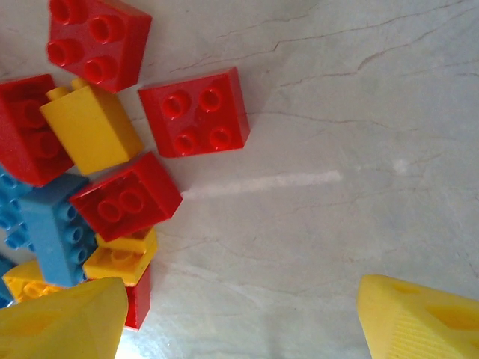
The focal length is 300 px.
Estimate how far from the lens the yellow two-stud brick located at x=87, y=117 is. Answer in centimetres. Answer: Looking through the camera, the yellow two-stud brick located at x=87, y=117 is about 13.5 centimetres away.
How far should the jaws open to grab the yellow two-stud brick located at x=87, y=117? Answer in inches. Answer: Edge to edge, the yellow two-stud brick located at x=87, y=117 spans 1.4 inches.
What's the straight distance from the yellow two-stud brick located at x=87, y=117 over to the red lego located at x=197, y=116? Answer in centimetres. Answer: As the crow flies, the yellow two-stud brick located at x=87, y=117 to the red lego located at x=197, y=116 is 5.5 centimetres.
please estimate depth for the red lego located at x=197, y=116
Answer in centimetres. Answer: The red lego located at x=197, y=116 has a depth from the camera of 12.2 centimetres.
